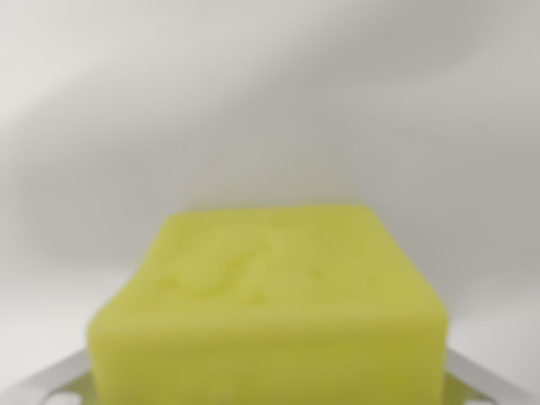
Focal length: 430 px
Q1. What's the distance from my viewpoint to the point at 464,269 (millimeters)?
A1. Around 117 mm

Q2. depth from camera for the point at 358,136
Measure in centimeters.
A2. Around 10.8 cm

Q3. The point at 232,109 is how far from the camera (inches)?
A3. Around 4.2 in

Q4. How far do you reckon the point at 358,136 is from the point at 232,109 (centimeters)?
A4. Around 3.2 cm

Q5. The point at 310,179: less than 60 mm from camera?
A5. No

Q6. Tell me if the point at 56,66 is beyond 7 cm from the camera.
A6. Yes

